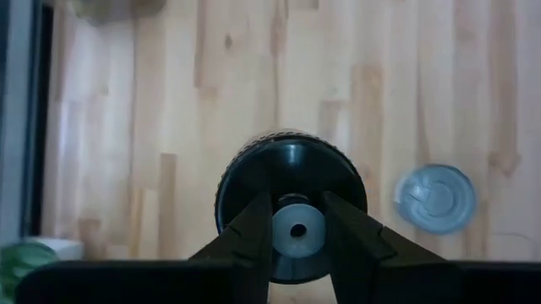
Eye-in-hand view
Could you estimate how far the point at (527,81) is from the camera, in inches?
I'd say 13.7 inches.
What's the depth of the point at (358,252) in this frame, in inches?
It's about 2.8 inches away.
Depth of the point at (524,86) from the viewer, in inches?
The depth is 13.7 inches.
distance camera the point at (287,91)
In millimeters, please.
Around 378 millimeters.
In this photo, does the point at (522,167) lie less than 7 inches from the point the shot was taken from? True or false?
false
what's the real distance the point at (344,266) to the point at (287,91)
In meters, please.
They're about 0.321 meters apart.
